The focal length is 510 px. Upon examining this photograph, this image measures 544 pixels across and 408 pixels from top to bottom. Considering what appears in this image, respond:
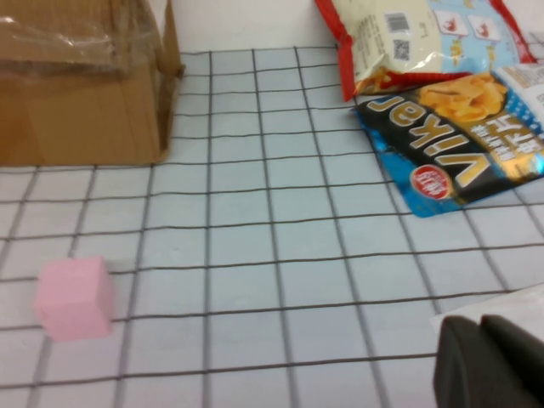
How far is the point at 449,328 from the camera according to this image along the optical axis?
0.11 metres

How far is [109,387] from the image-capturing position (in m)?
0.30

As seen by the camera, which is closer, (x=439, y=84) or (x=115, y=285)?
(x=115, y=285)

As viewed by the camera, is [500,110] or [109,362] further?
[500,110]

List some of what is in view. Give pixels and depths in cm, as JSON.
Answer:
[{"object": "pink cube", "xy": [74, 297], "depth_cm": 30.2}]

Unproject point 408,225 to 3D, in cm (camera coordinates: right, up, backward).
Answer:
(10.7, -0.7, -40.2)

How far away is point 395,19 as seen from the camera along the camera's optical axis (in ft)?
1.63

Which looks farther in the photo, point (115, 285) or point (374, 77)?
point (374, 77)

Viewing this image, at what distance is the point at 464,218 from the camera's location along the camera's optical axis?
1.341 feet

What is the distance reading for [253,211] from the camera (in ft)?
1.35

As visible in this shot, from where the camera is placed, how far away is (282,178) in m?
0.44

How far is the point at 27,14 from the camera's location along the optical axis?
0.34 m

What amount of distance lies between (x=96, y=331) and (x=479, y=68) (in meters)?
0.42

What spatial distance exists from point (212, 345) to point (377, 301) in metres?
0.11

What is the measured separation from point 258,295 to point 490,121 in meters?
0.25

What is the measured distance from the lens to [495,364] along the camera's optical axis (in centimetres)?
9.2

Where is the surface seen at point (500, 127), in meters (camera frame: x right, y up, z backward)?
(0.192, 0.075, -0.435)

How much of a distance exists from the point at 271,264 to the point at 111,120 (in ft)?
0.56
